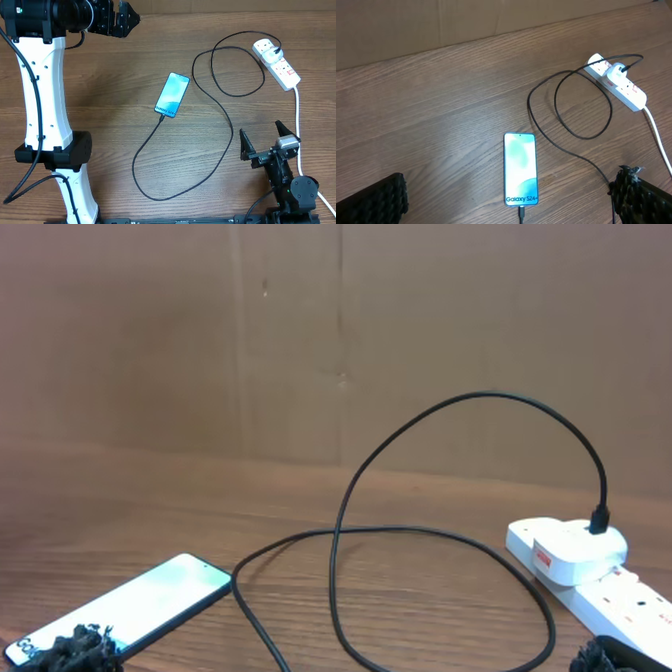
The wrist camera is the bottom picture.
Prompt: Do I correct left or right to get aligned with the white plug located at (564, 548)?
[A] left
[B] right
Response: B

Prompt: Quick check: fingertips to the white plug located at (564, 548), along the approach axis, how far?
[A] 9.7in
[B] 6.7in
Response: A

